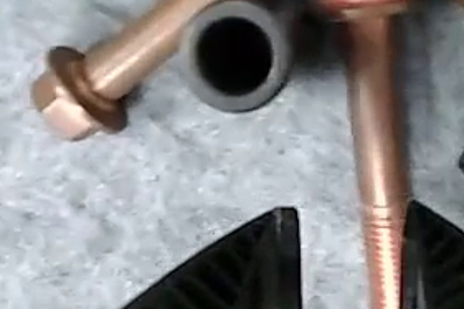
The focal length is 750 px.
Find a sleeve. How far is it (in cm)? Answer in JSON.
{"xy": [236, 55], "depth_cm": 14.1}
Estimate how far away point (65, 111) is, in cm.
15.0
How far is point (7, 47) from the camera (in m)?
0.161
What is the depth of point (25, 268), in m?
0.171
